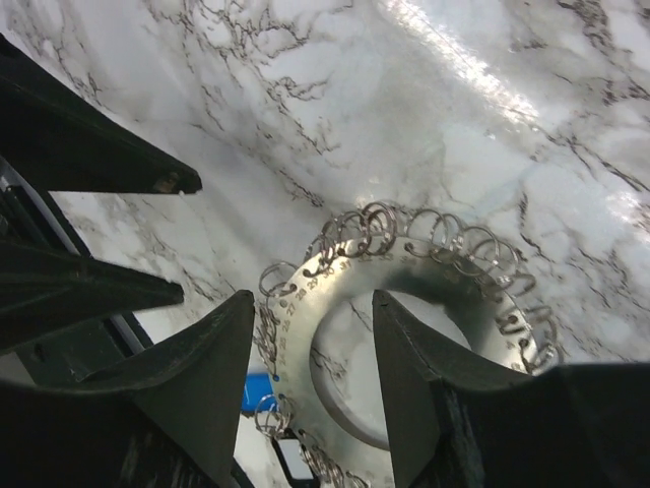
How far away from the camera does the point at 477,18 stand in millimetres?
164

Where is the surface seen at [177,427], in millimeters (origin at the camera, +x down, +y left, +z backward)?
(34, 28, -75)

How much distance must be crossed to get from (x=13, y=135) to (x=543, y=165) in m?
0.206

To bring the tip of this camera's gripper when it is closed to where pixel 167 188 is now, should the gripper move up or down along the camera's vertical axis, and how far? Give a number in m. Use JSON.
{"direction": "up", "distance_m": 0.045}

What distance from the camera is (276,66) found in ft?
0.682

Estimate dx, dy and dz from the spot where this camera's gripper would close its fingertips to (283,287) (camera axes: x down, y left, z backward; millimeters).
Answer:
(3, 18, -72)

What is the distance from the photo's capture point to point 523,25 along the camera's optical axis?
157 mm

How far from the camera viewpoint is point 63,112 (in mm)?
140

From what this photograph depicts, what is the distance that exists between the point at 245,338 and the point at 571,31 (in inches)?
6.56

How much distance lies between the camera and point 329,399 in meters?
0.226

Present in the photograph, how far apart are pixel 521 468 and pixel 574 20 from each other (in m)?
0.170

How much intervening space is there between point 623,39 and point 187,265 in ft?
0.813

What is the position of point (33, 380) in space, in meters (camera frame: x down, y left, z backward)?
(0.126, 0.276, -0.370)

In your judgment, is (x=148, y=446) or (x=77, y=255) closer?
(x=148, y=446)

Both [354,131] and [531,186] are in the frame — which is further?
[354,131]

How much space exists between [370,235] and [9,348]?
15.4 cm

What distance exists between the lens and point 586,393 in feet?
0.107

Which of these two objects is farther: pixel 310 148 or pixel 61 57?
pixel 61 57

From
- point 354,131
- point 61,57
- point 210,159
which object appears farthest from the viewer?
point 61,57

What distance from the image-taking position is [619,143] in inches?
5.91

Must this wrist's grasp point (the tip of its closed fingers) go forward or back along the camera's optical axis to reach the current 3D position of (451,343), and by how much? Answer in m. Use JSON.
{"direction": "back", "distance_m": 0.057}

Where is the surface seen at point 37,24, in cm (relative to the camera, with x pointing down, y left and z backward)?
(-16.1, 21.1, -28.7)

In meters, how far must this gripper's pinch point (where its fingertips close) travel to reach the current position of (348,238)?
0.064

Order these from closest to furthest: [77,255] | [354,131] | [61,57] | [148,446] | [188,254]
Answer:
[148,446], [77,255], [354,131], [188,254], [61,57]

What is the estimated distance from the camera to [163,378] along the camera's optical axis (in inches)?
2.85

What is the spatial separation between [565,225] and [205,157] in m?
0.192

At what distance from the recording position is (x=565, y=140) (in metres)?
0.158
